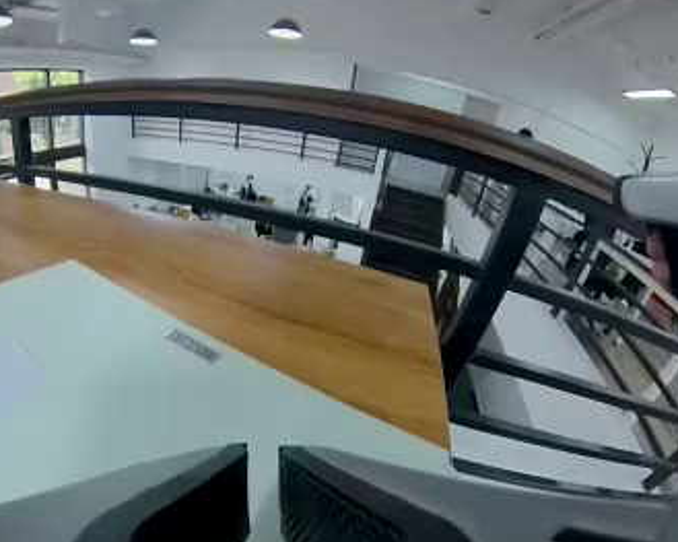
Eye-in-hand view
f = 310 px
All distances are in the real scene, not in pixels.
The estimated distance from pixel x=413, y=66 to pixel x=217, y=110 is 6.29 meters.
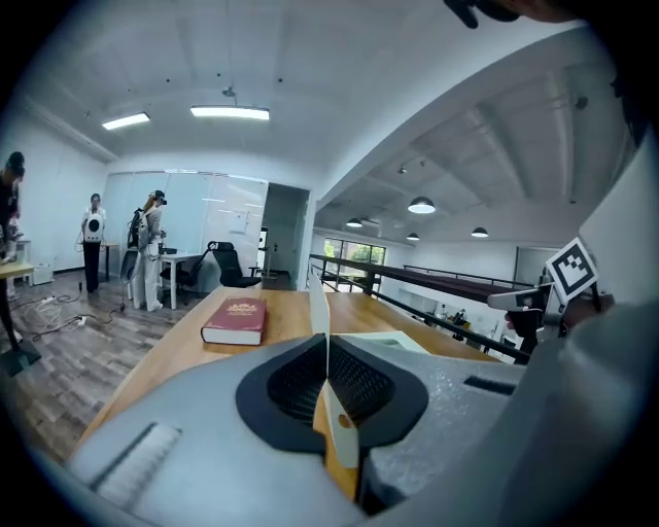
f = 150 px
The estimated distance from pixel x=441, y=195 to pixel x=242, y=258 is 5.77 meters.
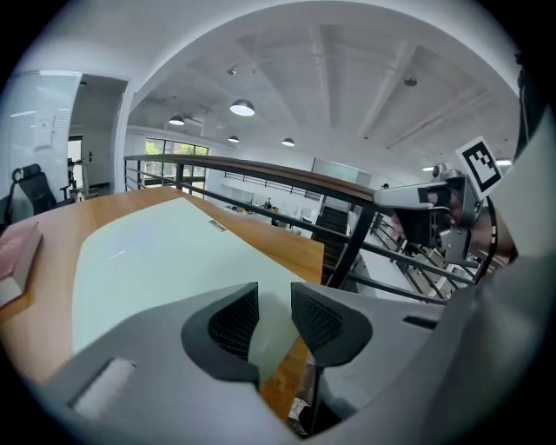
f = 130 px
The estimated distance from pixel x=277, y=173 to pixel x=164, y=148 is 6.33 meters.
